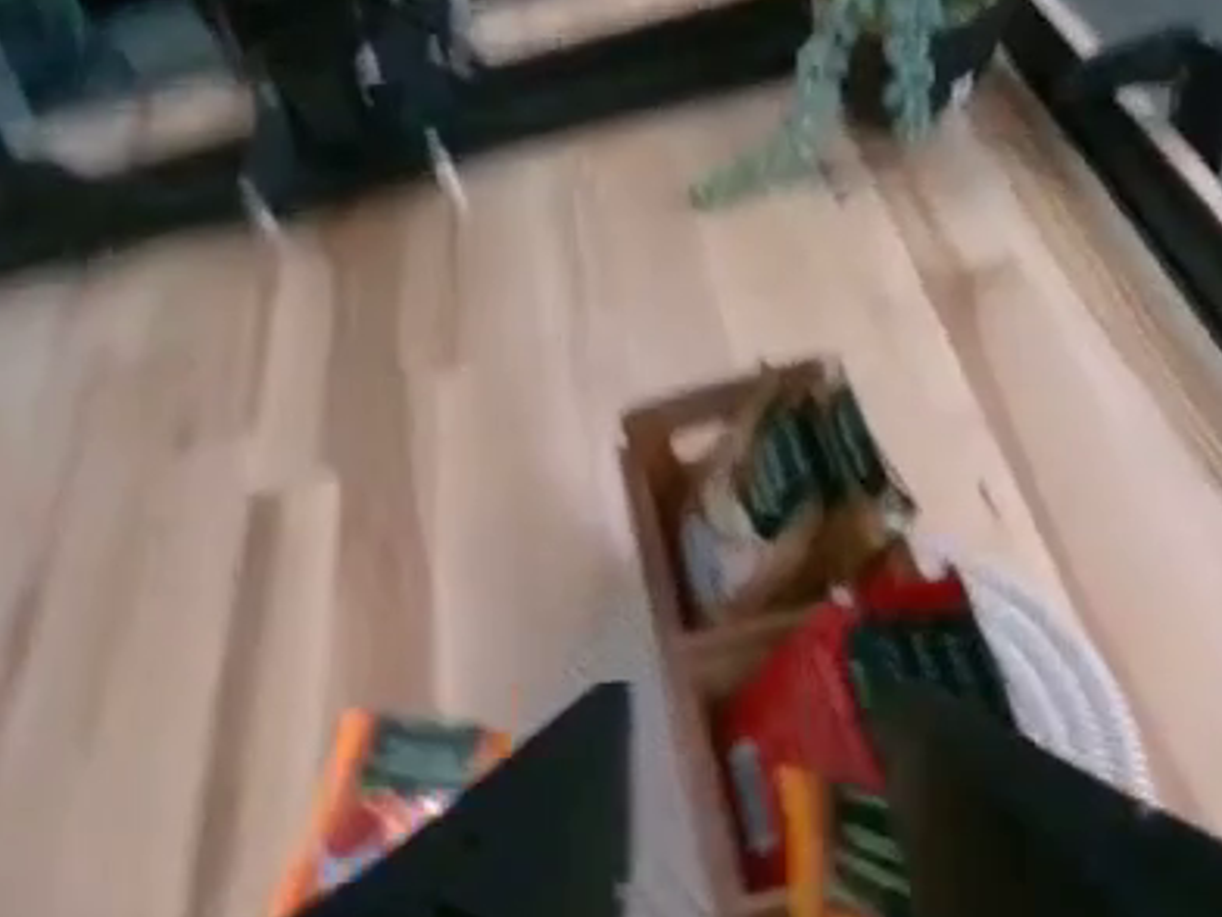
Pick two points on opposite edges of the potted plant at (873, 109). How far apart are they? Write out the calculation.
True size ≈ 7.2 cm
Endpoints: (796, 62), (921, 138)
Size in pixels = √((921 - 796)² + (138 - 62)²) = 146 px
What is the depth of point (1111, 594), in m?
0.336
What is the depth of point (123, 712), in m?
0.386
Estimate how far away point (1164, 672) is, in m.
0.316
